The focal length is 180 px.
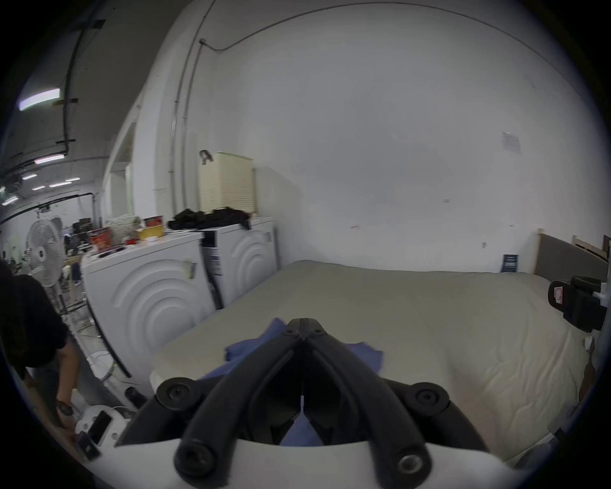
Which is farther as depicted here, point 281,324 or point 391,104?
point 391,104

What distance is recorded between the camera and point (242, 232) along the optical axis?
99.1cm

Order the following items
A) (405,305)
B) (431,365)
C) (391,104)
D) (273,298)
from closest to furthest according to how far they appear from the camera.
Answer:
1. (431,365)
2. (405,305)
3. (273,298)
4. (391,104)

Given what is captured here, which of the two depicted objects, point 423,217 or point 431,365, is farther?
point 423,217

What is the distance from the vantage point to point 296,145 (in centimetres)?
123.6

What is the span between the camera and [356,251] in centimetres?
123.7

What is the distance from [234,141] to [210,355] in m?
1.71

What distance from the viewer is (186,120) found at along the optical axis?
1.22m

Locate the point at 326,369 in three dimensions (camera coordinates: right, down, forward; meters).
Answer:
(0.009, 0.057, 0.069)

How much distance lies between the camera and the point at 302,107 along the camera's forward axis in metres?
1.14

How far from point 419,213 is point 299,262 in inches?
35.10

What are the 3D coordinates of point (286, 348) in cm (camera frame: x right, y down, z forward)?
(-0.9, 5.0, 7.8)

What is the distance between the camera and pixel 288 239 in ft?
4.72

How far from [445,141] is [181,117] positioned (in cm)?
220.1

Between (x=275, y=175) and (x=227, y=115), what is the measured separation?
94.2cm

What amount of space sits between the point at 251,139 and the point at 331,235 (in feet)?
3.57

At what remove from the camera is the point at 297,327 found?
0.10 m

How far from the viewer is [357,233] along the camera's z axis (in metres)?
1.21

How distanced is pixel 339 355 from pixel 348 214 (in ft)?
3.93

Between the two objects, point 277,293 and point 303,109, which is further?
point 303,109

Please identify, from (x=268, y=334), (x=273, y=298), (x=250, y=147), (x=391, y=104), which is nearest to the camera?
(x=268, y=334)

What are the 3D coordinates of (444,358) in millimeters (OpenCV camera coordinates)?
(401, 329, 350)

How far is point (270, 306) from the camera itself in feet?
2.43
